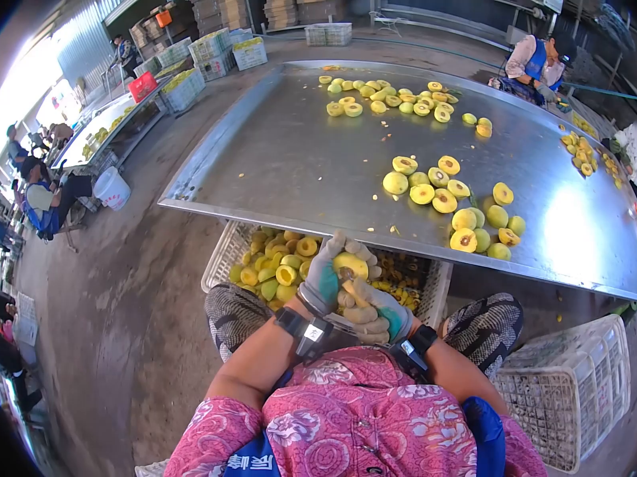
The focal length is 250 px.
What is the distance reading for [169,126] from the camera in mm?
1911

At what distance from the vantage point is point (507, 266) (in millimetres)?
417

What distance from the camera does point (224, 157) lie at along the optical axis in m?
0.788

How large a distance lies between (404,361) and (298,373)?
0.168 metres

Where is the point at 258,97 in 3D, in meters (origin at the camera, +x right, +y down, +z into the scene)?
(-0.287, -0.647, 0.963)

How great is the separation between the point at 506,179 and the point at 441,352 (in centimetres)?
61.0

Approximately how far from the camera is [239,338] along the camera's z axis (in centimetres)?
46.4

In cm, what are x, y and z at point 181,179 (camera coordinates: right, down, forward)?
(-47.2, -20.5, 72.8)

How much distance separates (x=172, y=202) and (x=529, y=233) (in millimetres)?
1057

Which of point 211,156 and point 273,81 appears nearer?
point 211,156

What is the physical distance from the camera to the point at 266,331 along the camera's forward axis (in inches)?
14.36

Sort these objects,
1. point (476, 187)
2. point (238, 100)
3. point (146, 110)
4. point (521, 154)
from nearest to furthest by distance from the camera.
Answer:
point (476, 187)
point (521, 154)
point (238, 100)
point (146, 110)

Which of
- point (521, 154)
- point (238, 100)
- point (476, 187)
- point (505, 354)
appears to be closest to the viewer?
point (505, 354)

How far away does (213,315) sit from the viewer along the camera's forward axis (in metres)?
0.490

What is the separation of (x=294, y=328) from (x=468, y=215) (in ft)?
1.498

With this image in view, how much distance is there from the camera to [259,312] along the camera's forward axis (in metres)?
0.519

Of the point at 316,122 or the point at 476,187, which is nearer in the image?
the point at 476,187

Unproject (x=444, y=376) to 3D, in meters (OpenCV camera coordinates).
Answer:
(0.189, 0.213, 0.294)

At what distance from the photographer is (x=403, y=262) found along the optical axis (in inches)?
35.87

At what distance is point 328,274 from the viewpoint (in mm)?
391

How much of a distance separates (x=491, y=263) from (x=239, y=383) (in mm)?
535

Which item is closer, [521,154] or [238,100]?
[521,154]

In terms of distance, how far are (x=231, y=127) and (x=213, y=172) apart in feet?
0.819
